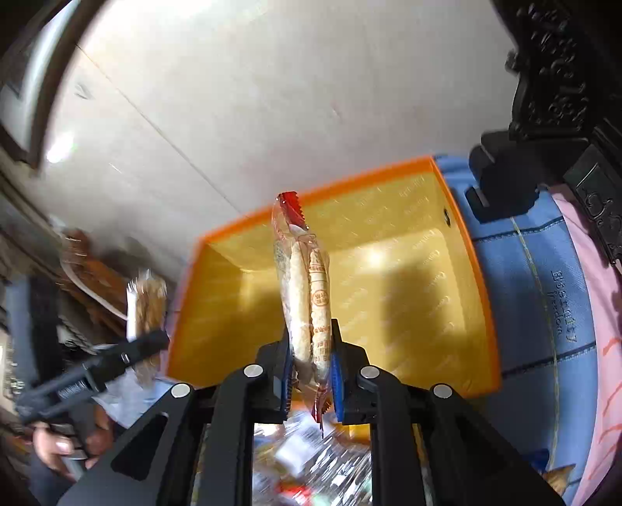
Estimate the real-world distance between the pack at pixel (307,296) and the box at pixel (482,311). Use m. No need to be exact.
Answer:
0.12 m.
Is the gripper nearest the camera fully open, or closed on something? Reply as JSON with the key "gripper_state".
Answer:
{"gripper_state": "closed on something"}
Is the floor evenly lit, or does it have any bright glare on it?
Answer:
The floor has a bright patch of glare near the left side.
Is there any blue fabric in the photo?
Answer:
Yes, there is.
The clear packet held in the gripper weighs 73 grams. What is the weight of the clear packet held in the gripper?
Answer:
73 grams
